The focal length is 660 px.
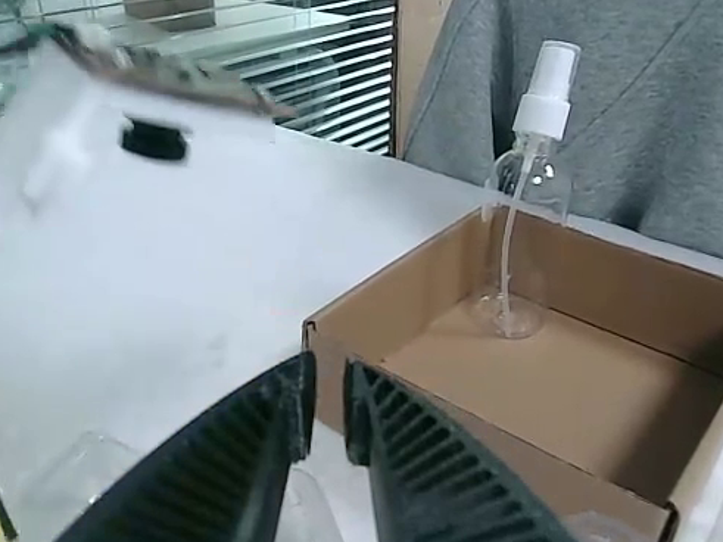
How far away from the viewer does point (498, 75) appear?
51.8 centimetres

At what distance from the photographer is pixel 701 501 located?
0.267 m

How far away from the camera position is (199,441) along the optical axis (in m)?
0.104

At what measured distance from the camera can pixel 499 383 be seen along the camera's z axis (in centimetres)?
32.7

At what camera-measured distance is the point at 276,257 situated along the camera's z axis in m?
0.426

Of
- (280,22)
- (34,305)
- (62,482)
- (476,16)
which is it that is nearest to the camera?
(62,482)

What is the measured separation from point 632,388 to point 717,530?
85 mm

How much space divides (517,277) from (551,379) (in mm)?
62

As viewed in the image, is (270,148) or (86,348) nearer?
(86,348)

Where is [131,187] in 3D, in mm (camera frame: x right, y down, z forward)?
(-171, -62, 497)

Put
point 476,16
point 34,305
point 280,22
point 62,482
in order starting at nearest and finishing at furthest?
point 62,482
point 34,305
point 476,16
point 280,22

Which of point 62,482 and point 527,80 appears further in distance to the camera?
point 527,80

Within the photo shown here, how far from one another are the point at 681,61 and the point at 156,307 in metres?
0.347

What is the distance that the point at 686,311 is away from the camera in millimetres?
332

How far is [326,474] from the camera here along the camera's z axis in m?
0.275

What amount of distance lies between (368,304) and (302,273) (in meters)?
0.108

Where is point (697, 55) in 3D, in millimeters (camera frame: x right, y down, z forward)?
(202, -130, 404)

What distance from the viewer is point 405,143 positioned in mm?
587

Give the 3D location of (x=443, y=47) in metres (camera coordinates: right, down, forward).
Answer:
(0.066, -0.178, 0.534)

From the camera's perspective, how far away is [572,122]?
479 millimetres

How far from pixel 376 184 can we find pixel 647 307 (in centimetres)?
24.3

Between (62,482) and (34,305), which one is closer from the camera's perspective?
(62,482)

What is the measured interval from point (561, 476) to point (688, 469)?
4.3cm
